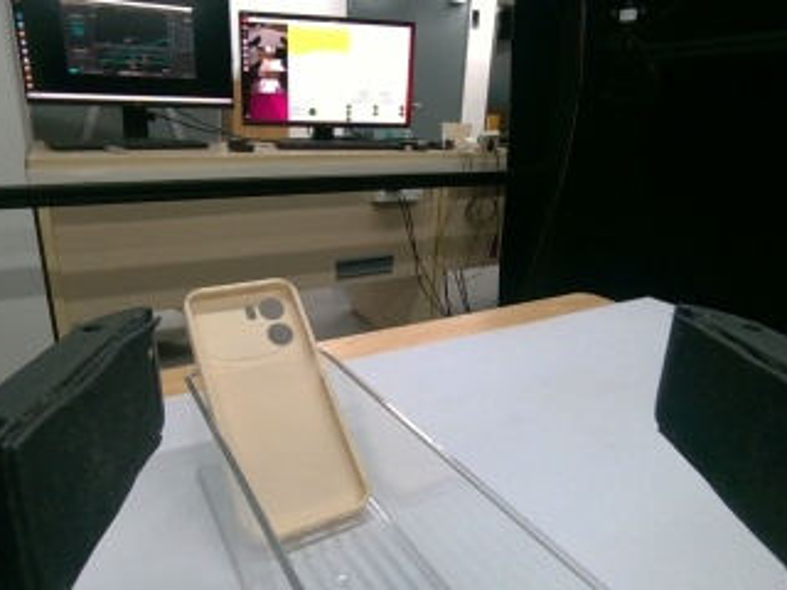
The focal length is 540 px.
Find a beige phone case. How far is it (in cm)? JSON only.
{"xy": [271, 401], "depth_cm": 34.6}
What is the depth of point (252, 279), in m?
1.61
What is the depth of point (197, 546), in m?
0.30
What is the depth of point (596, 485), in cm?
35.8
